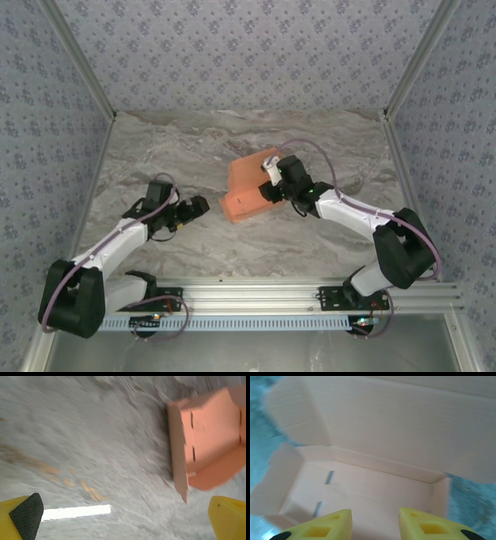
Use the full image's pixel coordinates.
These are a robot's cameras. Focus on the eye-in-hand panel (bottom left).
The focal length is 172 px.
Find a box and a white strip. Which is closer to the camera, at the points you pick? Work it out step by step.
Box: at (212, 445), depth ≈ 25.7 cm
White strip: at (75, 511), depth ≈ 14.1 cm
Compare the depths: 14.1 < 25.7
Answer: white strip
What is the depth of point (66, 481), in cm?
13.3
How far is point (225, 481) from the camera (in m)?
0.200
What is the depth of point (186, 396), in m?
0.206
